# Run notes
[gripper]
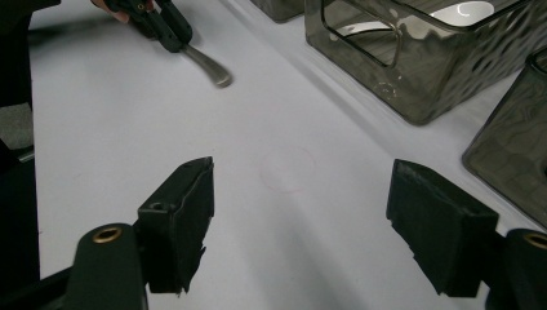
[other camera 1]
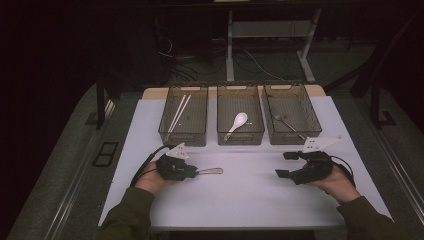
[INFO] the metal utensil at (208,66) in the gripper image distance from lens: 27.9 centimeters
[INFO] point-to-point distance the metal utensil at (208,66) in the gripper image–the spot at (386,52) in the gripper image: 16.9 centimeters
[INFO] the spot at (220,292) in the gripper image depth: 15.7 centimeters
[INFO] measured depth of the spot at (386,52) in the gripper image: 25.3 centimeters
